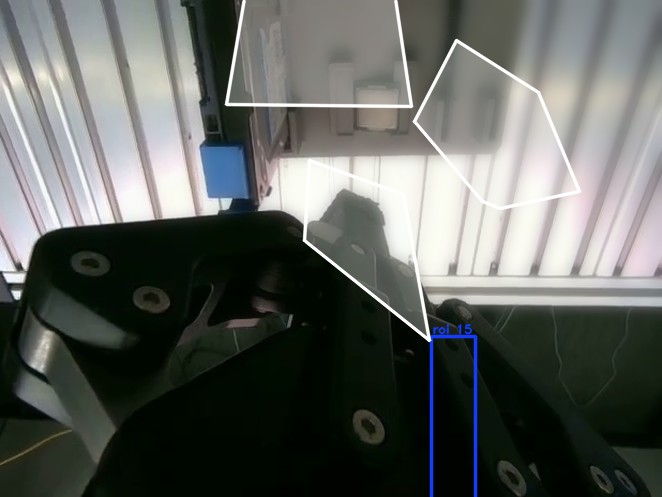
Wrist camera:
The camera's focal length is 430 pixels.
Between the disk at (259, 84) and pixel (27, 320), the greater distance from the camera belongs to the disk at (259, 84).
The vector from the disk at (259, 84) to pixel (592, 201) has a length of 319 mm.
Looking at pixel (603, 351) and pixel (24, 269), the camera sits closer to pixel (24, 269).
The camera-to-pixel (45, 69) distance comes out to 326 mm.
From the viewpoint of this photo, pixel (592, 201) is 375 mm away.
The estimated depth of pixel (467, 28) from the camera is 298 mm.
